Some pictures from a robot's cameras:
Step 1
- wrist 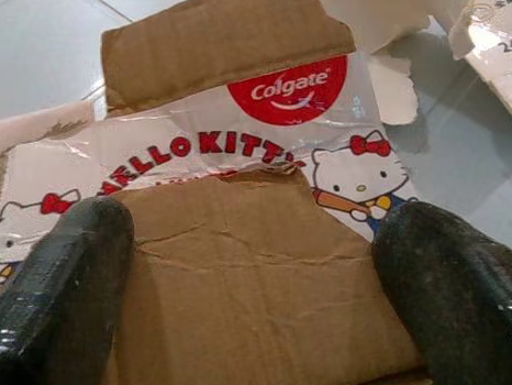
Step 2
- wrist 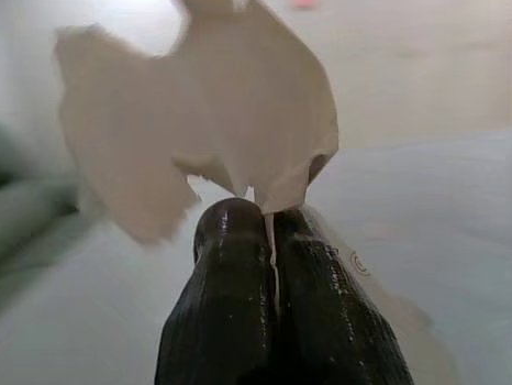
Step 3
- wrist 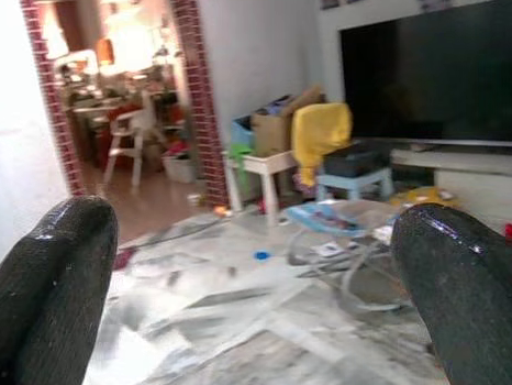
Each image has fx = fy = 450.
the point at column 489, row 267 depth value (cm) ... 8
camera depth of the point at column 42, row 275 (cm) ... 7
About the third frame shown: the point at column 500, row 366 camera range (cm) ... 7
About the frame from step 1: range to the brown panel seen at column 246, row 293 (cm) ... 10
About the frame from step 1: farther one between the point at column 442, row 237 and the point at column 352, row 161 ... point at column 352, row 161
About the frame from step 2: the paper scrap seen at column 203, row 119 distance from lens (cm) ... 12
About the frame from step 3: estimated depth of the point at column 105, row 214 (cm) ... 9
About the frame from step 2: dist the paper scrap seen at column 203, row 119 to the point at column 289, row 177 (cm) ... 4
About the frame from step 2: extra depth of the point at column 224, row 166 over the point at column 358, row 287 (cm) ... 5
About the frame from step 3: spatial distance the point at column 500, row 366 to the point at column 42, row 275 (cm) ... 7
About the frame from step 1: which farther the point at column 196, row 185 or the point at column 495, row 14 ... point at column 495, row 14
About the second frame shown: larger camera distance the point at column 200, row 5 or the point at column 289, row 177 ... point at column 200, row 5
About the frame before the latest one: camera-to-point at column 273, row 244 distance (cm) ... 8
